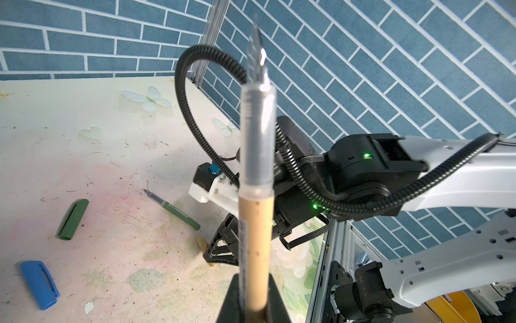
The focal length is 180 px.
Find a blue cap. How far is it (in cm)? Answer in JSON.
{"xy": [38, 278], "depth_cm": 21.5}
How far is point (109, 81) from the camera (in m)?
0.45
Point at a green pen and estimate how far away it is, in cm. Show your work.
Pixel: (160, 201)
Edge pixels: (143, 189), (199, 228)
Size in pixels = √((199 − 143)² + (228 − 189)²) = 68 px
Physical size ≈ 12.7 cm
Depth = focal length × physical size ÷ size in pixels = 180 × 12.7 ÷ 68 = 33.6 cm
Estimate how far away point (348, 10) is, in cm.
44.4
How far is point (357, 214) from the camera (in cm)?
15.8
